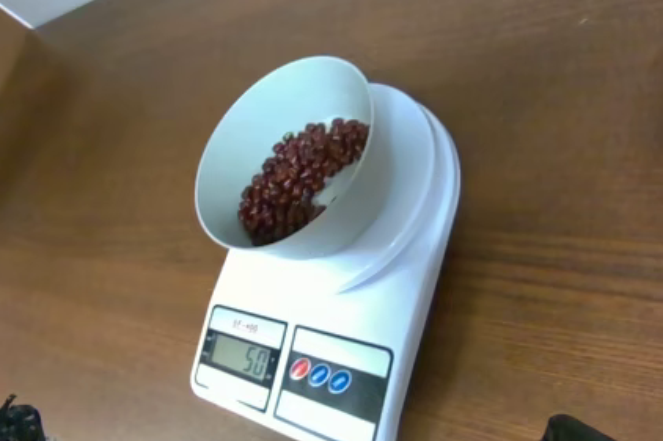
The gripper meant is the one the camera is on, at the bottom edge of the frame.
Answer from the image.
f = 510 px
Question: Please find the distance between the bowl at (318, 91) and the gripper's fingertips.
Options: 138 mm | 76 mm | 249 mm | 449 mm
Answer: 249 mm

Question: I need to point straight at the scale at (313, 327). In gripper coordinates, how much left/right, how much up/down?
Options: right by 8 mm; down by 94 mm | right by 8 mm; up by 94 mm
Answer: right by 8 mm; down by 94 mm

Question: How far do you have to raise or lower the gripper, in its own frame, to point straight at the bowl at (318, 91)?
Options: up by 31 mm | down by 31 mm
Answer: up by 31 mm

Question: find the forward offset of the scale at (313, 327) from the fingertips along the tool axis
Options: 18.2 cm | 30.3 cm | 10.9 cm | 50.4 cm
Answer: 18.2 cm

